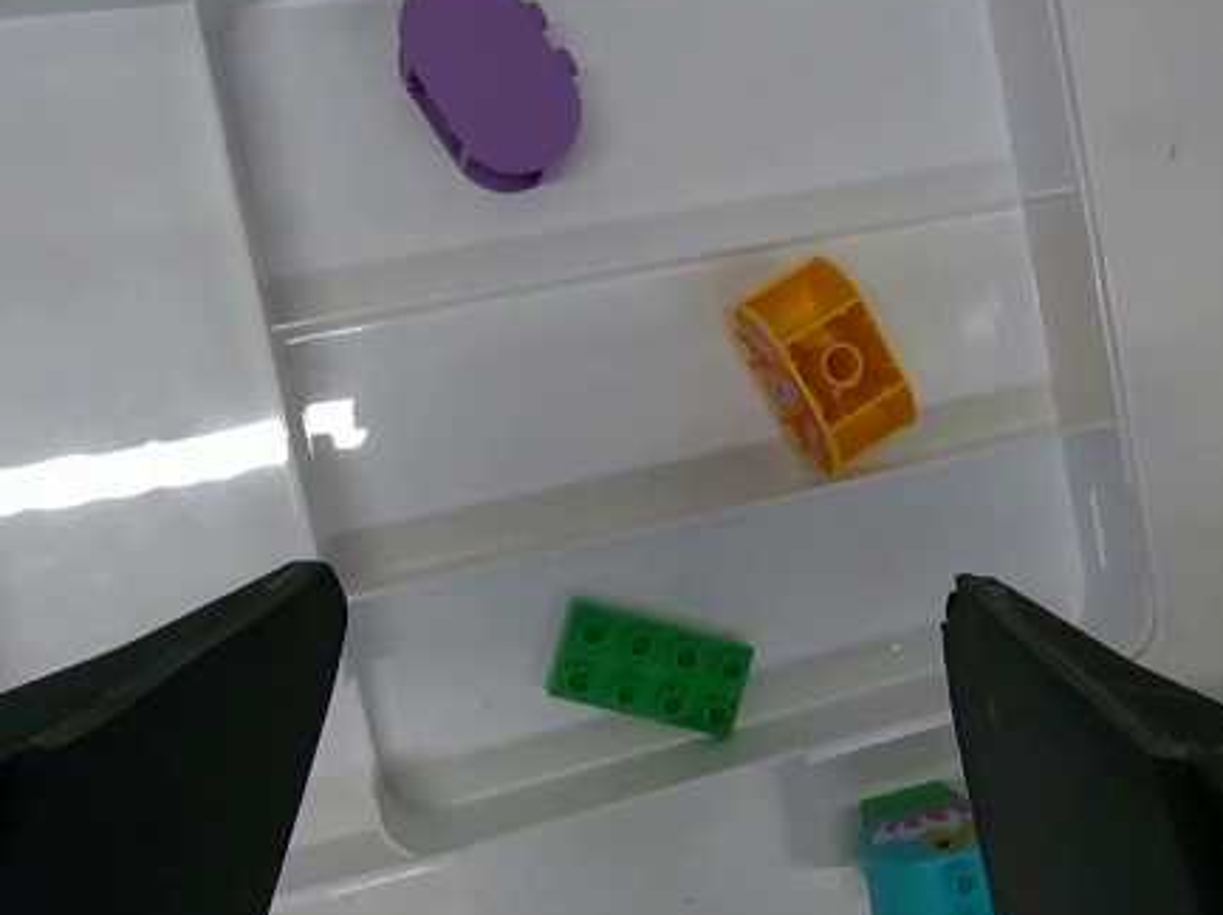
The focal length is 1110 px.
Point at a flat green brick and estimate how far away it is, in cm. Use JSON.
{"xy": [653, 667], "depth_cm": 36.6}
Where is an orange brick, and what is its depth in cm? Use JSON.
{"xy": [826, 365], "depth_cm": 35.5}
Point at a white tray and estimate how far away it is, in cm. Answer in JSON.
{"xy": [32, 348], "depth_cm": 32.7}
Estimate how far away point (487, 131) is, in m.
0.323
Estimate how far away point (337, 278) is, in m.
0.345
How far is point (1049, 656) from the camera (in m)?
0.109
